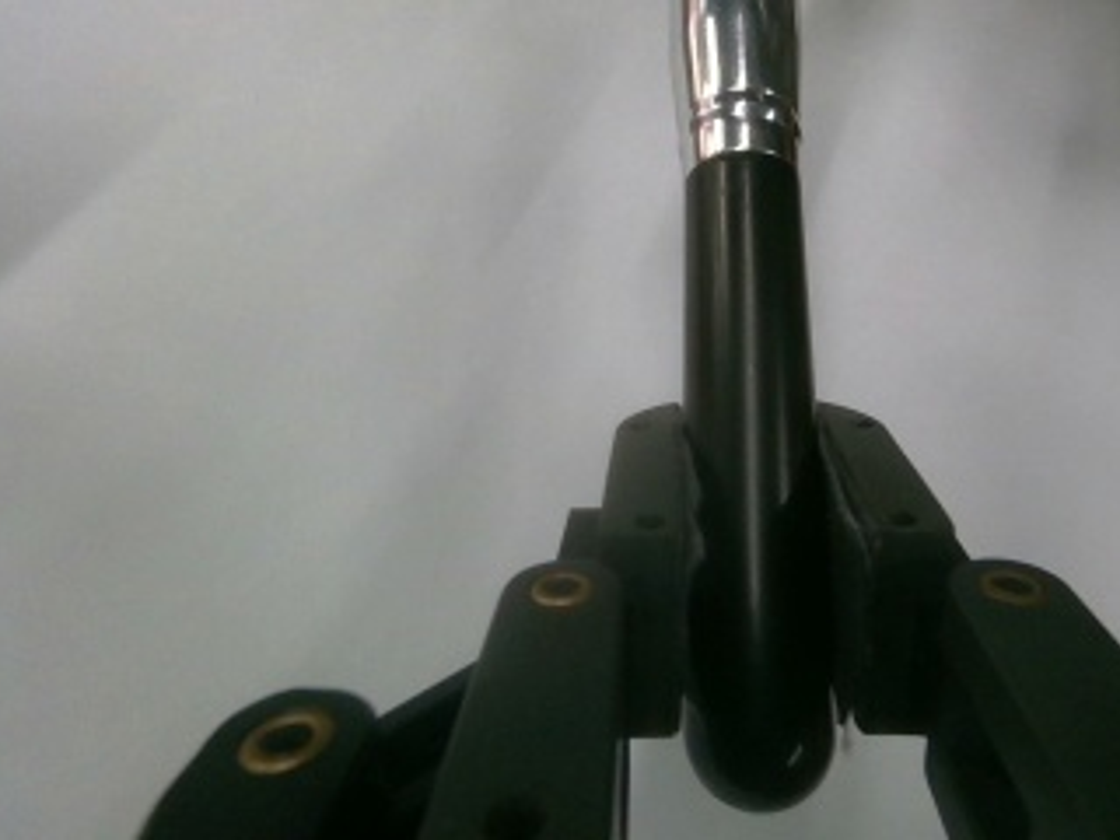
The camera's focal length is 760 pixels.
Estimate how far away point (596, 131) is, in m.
0.21
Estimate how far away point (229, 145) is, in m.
0.19
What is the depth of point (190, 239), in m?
0.18
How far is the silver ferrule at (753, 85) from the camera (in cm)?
11.5
